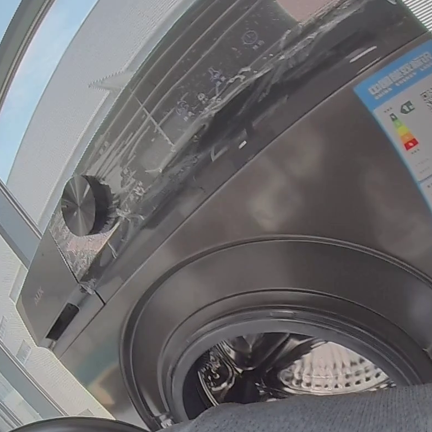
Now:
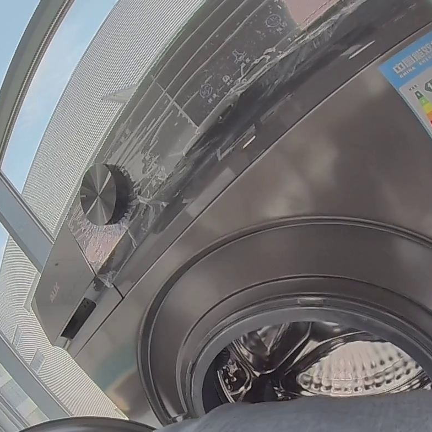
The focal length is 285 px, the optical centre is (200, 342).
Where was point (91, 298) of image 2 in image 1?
[74, 303]
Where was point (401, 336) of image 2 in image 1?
[370, 349]
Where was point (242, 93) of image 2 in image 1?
[216, 113]
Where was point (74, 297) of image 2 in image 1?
[58, 302]
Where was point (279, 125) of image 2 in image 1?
[253, 145]
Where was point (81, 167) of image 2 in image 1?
[66, 157]
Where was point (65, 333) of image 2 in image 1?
[50, 334]
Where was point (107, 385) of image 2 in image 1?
[91, 381]
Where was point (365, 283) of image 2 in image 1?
[335, 298]
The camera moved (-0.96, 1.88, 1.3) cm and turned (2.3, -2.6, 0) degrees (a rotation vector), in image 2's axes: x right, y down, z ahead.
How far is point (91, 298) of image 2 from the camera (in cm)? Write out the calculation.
In image 1: (74, 303)
Lens distortion: too large to triangulate
Depth ≈ 34.3 cm
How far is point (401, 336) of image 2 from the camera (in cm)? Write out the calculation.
In image 1: (370, 349)
Lens distortion: too large to triangulate
Depth ≈ 20.9 cm
